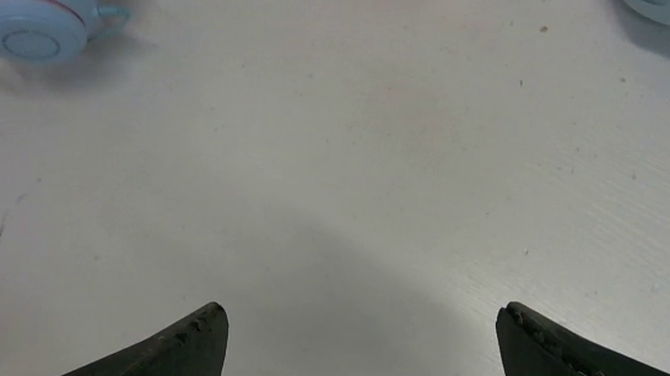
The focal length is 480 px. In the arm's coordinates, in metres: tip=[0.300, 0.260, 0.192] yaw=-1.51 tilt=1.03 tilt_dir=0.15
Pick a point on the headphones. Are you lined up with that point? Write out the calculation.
Headphones: at (36, 14)
Where the gripper would land, going straight down: (408, 322)
Error right in the image ≈ -0.239 m
Error up in the image ≈ 0.209 m
Image right, in the arm's axes = (cos(yaw), sin(yaw)) = (cos(-1.51), sin(-1.51)) = (0.061, -0.998)
Image up, in the arm's axes = (-sin(yaw), cos(yaw)) = (0.998, 0.061)
Move = error right · image right + error up · image up = -0.239 · (0.061, -0.998) + 0.209 · (0.998, 0.061) = (0.194, 0.251) m
Goal = tip + move = (0.300, 0.260) + (0.194, 0.251) = (0.494, 0.511) m
Length of the move = √(0.194² + 0.251²) = 0.317 m
Lined up (within 0.02 m)? 0.317 ≥ 0.02, so no
